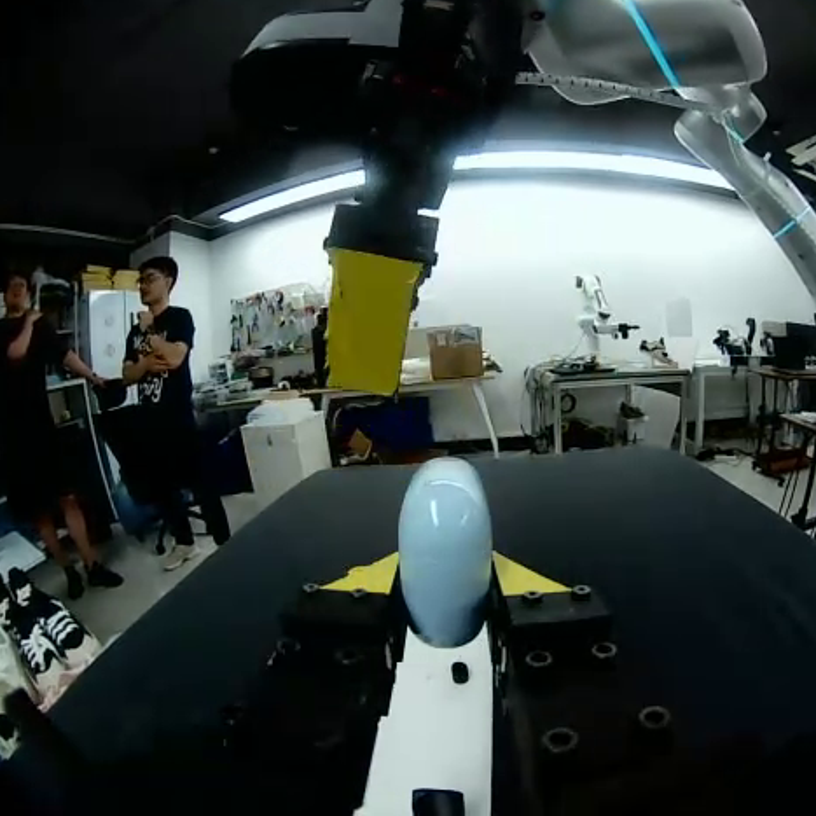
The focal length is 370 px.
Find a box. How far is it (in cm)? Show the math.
Position in the image: (455, 345)
Opposite edges: (430, 354), (481, 350)
Apparent size = sqrt((481 - 430)**2 + (354 - 350)**2) = 51 px
True size ~ 33.3 cm
Depth = focal length * true size / apparent size = 370 * 33.3 / 51 = 241.6 cm
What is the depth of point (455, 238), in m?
2.855
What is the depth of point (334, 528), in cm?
44.0
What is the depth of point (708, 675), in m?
0.152
